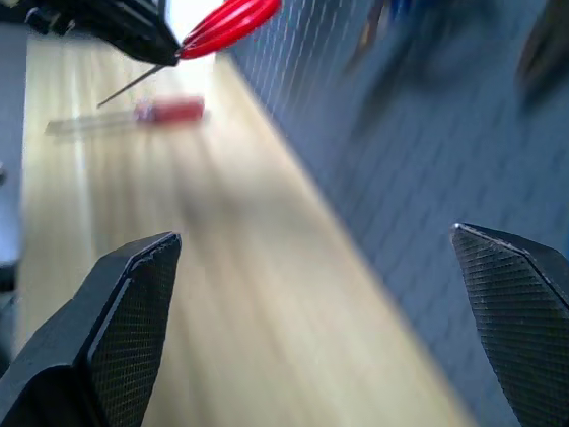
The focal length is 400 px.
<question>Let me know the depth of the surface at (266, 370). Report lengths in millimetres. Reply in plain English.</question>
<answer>About 279 millimeters from the camera.</answer>
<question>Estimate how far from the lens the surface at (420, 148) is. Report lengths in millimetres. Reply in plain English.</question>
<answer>That's 319 millimeters.</answer>
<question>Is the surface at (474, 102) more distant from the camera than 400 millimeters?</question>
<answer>nope</answer>
